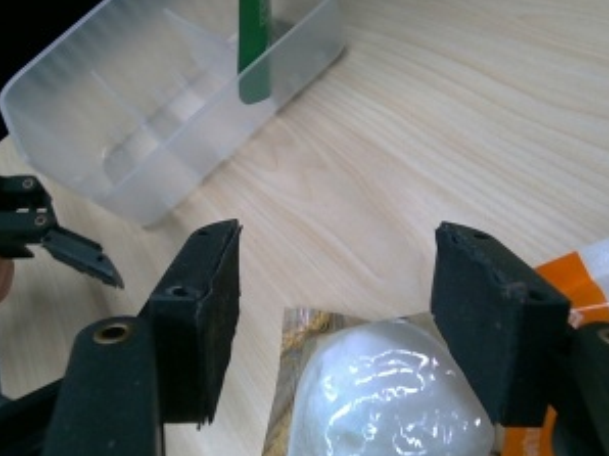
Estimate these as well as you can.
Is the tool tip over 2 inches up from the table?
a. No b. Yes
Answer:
b
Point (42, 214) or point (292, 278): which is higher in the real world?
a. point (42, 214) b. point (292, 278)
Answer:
a
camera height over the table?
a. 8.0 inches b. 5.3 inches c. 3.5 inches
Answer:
a
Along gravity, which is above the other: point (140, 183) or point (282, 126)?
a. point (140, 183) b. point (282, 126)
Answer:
a
